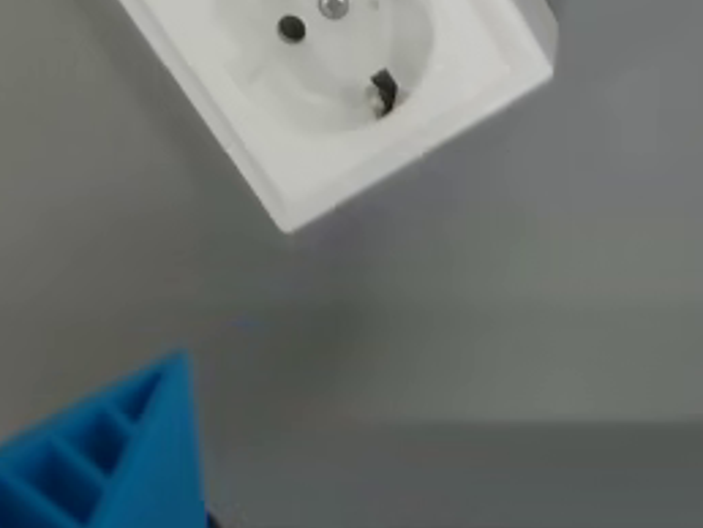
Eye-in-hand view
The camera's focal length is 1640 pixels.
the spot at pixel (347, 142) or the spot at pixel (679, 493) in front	spot at pixel (347, 142)
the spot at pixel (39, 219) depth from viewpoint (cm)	37.6
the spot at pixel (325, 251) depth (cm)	37.1
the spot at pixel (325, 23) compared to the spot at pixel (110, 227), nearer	spot at pixel (325, 23)
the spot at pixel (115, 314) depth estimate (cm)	38.2
